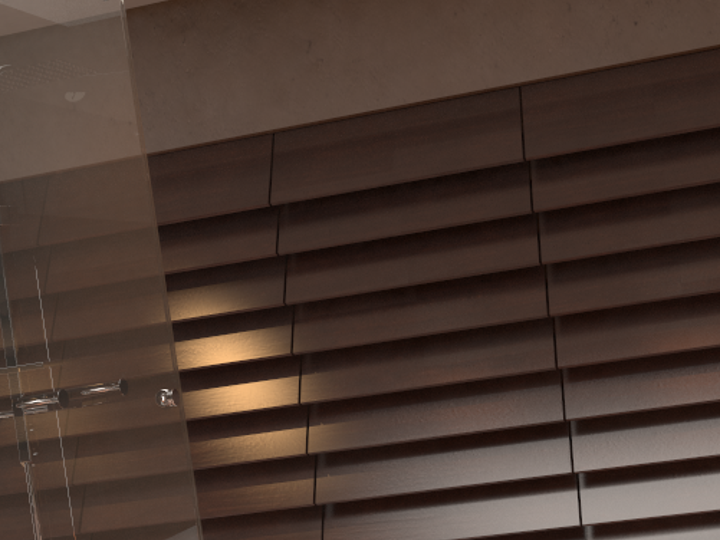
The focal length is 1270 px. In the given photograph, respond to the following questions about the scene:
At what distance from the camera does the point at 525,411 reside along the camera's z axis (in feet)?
15.0

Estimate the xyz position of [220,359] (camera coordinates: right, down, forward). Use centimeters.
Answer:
(-53, 34, 490)

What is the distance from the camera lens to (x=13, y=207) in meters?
2.69

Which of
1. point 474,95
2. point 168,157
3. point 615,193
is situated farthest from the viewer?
point 168,157

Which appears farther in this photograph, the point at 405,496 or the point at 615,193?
the point at 405,496

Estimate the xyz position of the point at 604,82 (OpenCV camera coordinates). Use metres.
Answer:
(0.89, -0.68, 4.59)

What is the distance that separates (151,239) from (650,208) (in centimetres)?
198

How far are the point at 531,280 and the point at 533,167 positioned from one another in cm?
42

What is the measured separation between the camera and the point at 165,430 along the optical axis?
10.4 ft

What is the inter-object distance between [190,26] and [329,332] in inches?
51.7

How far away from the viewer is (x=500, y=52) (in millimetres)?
4646

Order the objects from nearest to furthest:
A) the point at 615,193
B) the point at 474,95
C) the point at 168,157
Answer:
the point at 615,193 < the point at 474,95 < the point at 168,157

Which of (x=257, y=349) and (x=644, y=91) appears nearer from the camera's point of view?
(x=644, y=91)

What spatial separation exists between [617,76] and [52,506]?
2752mm

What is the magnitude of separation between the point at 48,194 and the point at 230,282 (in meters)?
2.14

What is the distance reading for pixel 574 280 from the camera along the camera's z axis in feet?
14.9

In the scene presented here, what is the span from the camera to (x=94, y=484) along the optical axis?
9.23 ft

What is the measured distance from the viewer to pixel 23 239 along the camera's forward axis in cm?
270

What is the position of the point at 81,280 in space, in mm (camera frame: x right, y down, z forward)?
(-619, 24, 2902)

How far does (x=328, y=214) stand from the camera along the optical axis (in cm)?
483

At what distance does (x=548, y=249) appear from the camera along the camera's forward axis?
14.9ft

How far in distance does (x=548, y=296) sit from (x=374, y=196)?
754 millimetres

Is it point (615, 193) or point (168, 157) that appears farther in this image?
point (168, 157)
